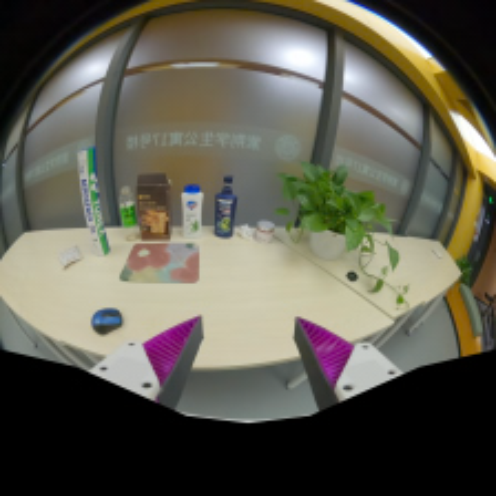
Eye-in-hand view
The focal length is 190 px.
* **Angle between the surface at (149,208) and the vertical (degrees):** 0 degrees
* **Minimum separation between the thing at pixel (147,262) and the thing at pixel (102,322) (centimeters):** 13 cm
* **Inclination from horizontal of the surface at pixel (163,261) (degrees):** 1 degree
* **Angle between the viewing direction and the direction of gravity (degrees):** 57 degrees
